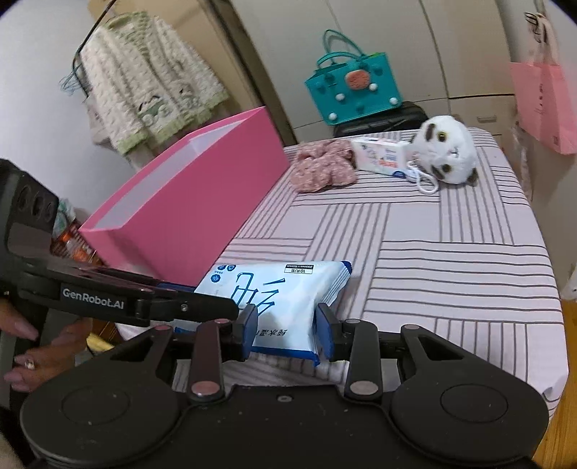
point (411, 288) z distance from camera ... 7.3 in
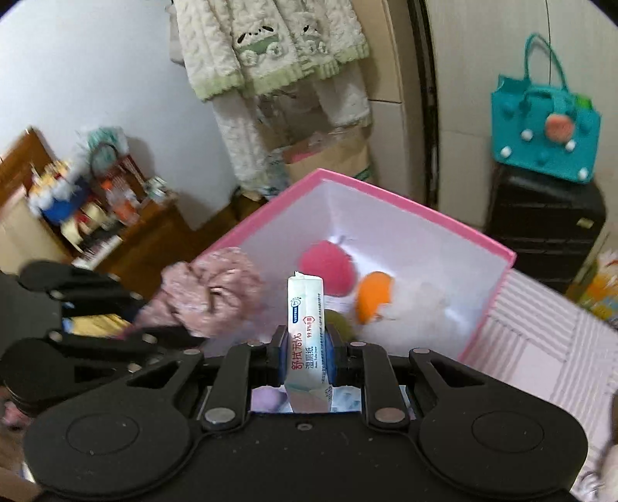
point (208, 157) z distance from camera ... 51.2 in
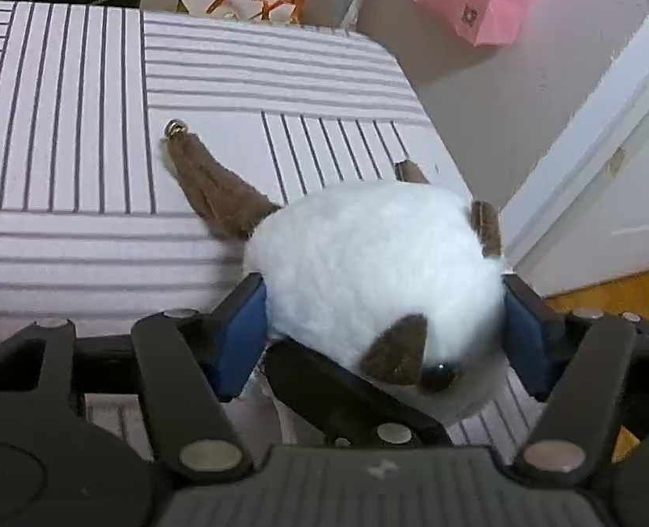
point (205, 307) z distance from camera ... 8.1 in
